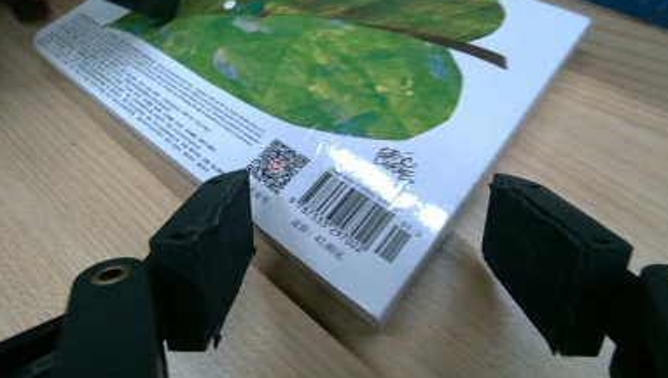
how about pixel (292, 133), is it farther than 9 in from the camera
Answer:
Nope
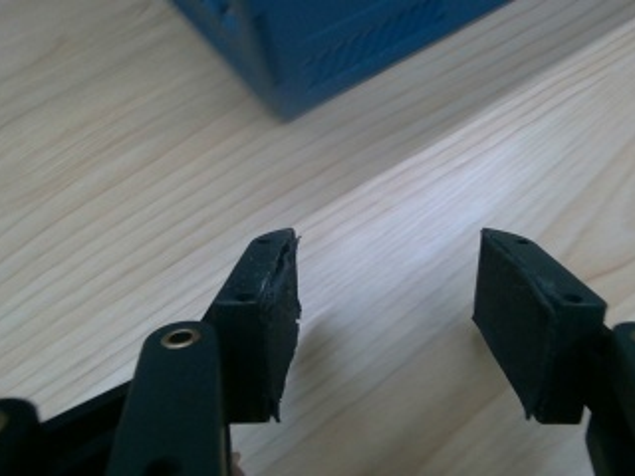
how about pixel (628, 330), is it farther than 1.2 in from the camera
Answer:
Yep
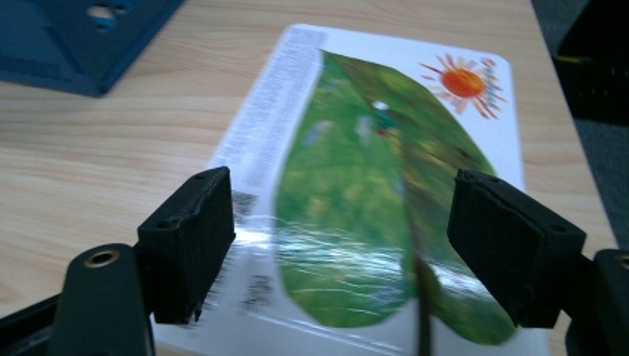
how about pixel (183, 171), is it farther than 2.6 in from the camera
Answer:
Yep
